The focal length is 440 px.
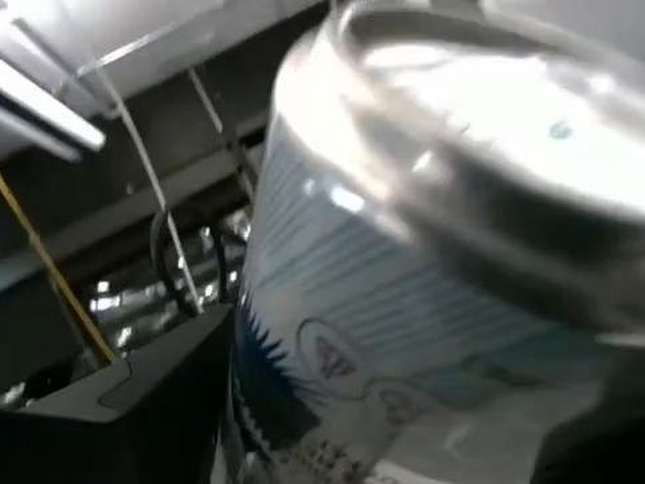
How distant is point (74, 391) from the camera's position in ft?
0.204

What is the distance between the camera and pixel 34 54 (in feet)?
8.011

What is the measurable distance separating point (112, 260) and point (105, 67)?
134.0cm

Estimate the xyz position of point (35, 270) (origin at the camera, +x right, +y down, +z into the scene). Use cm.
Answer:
(-201.2, 20.3, 297.8)

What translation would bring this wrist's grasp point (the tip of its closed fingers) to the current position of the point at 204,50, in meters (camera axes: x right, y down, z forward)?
(-0.907, -1.481, 3.191)

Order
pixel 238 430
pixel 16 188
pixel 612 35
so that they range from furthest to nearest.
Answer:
pixel 16 188, pixel 612 35, pixel 238 430

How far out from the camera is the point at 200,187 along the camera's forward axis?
3.259 metres

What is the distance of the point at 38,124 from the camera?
1402 mm

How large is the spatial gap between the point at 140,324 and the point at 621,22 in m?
3.887

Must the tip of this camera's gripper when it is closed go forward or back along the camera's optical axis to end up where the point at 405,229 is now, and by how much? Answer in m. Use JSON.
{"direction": "back", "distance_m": 0.053}

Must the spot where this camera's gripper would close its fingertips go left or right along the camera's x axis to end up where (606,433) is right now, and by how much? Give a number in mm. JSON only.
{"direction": "right", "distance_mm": 35}

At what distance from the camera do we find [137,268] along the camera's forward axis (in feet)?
10.701

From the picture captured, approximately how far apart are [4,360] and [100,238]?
1030 mm

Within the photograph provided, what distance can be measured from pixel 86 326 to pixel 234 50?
232.4 centimetres

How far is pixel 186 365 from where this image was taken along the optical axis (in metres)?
0.075

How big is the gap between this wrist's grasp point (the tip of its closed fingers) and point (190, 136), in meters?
3.440

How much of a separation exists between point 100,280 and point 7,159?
3.662ft

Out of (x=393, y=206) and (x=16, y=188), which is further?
(x=16, y=188)

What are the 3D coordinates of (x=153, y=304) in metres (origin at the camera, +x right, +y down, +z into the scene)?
(-1.270, 0.471, 3.233)

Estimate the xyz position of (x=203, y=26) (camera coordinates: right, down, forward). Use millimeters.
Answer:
(-843, -1527, 3059)

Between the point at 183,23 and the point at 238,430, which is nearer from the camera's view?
the point at 238,430

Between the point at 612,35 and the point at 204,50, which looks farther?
the point at 204,50

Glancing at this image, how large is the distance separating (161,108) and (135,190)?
2.217 feet

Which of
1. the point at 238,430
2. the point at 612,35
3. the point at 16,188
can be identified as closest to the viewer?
the point at 238,430

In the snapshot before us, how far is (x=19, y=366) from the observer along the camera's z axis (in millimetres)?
2881

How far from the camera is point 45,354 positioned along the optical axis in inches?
114.51

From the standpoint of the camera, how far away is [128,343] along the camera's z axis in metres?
3.180
